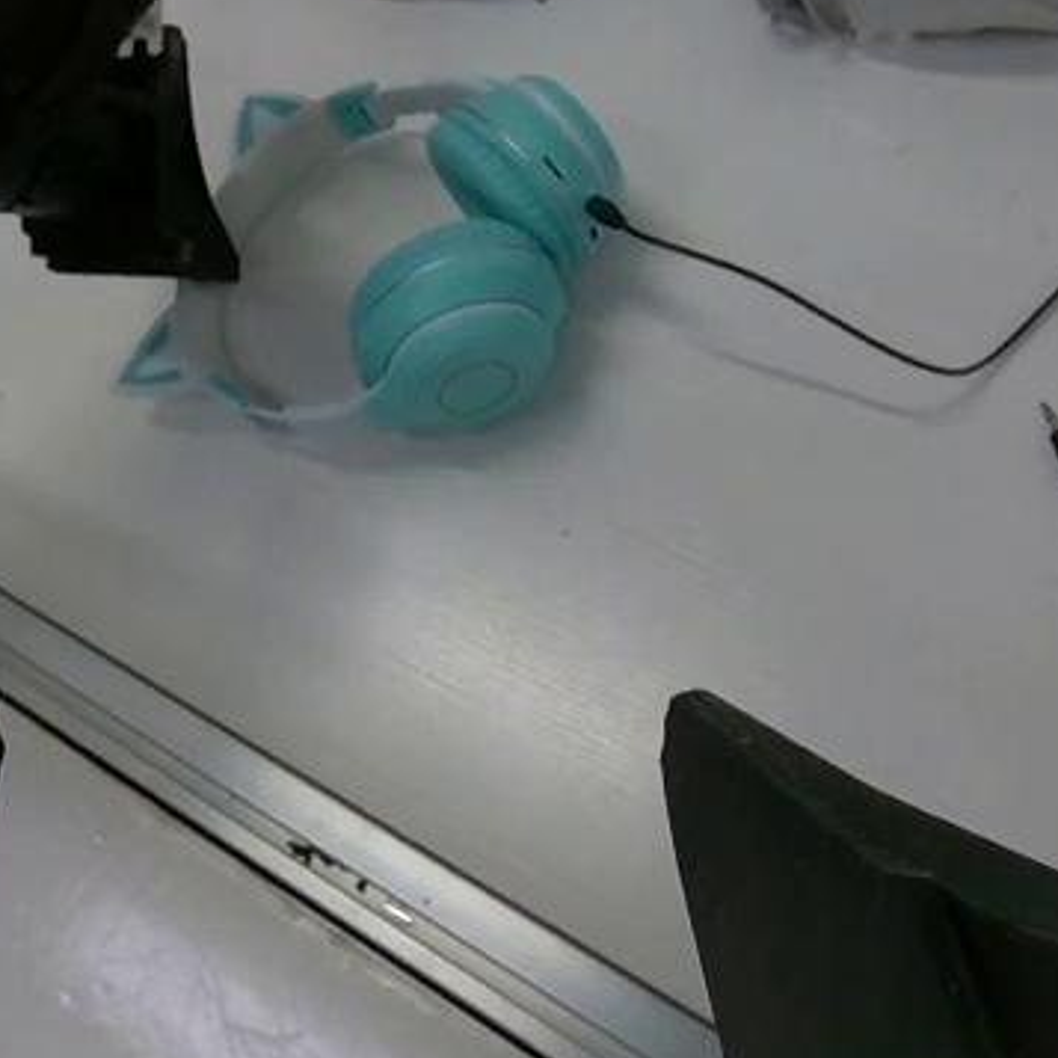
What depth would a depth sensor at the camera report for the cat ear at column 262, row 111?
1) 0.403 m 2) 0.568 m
2
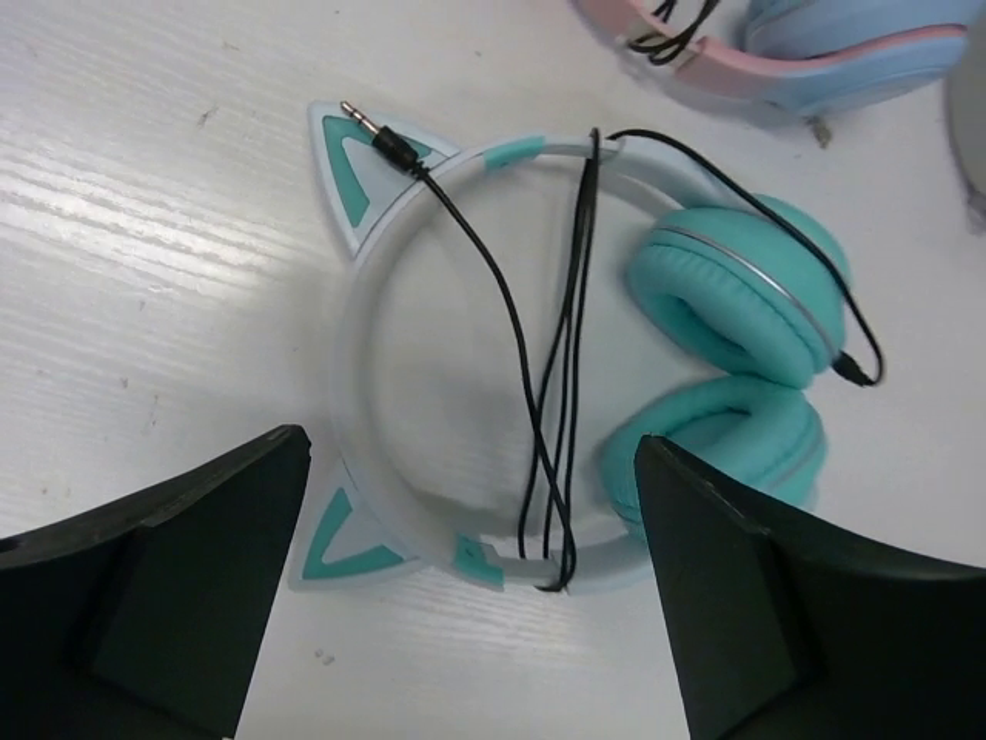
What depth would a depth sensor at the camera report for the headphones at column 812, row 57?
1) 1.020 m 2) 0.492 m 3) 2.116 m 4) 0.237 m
4
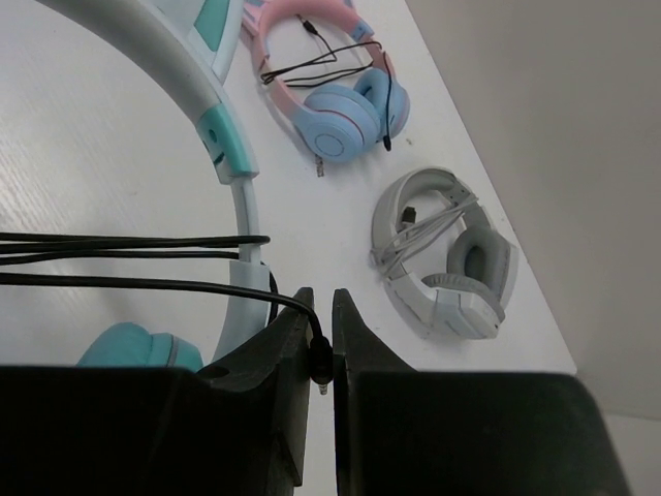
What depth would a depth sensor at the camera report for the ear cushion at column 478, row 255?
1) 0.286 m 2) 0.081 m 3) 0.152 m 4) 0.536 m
4
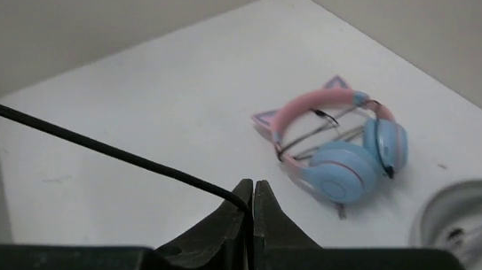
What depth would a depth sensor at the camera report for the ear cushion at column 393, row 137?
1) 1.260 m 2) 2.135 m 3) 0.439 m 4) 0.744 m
3
